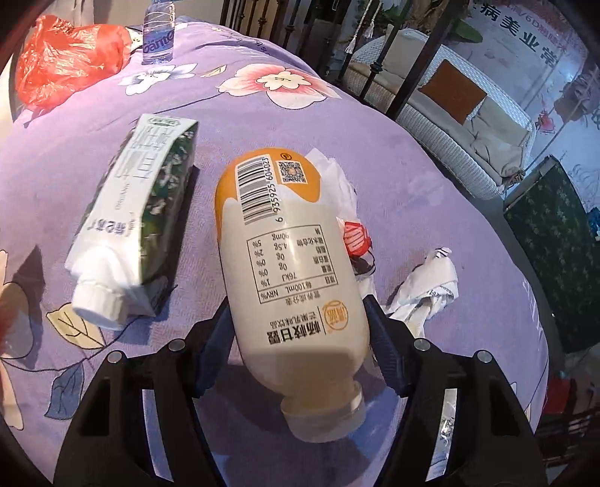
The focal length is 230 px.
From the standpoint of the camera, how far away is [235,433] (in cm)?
8.6

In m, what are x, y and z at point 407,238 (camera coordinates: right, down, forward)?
(0.082, -0.004, 0.164)

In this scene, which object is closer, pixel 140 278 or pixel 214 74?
pixel 140 278

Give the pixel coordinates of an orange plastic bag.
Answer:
[67, 63]

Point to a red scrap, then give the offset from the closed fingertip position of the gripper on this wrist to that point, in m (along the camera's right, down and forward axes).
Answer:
(356,239), offset (0.032, -0.038, 0.004)

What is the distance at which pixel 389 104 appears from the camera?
3.111ft

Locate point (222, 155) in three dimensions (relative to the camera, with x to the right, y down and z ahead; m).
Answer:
(-0.061, -0.069, 0.167)

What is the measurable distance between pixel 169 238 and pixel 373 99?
121.8 cm

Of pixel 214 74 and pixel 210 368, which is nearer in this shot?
pixel 210 368

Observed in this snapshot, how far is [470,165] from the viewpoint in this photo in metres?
0.80

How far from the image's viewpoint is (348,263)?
3.88 inches

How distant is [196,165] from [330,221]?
0.394ft

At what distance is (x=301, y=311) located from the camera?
0.08 m

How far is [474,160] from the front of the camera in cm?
77.8

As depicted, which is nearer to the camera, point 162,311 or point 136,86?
point 162,311

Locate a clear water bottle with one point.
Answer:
(159,33)

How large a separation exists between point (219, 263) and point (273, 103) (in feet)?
0.58

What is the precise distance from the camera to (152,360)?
0.200 feet

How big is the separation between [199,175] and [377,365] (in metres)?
0.18

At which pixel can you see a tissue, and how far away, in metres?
[337,175], 0.149 metres

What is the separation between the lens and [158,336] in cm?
10.1
